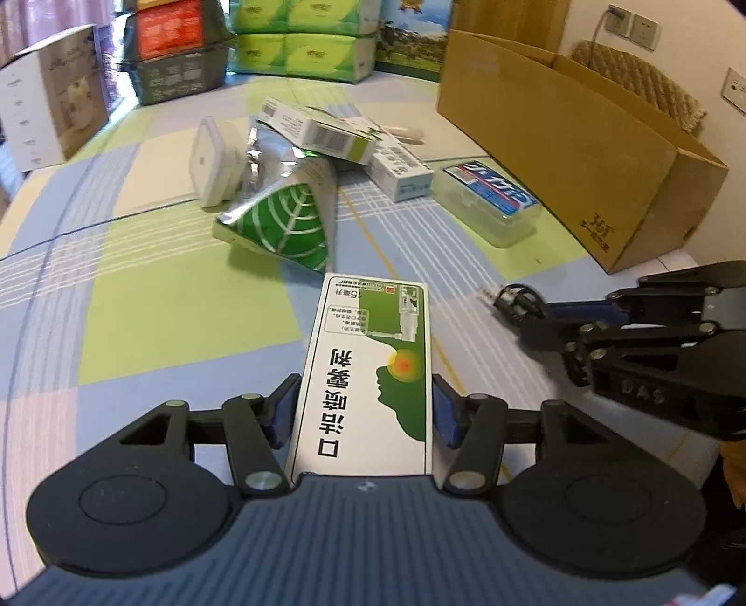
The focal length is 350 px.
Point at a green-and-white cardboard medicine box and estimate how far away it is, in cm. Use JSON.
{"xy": [363, 413], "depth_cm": 12.7}
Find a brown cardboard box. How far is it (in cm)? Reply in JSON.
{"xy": [618, 171], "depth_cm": 20.9}
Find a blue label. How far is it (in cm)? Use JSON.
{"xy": [488, 183], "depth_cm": 26.1}
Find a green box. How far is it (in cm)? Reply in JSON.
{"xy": [257, 53], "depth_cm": 48.6}
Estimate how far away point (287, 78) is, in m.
0.51
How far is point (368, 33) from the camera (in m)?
0.45
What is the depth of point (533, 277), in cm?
24.0
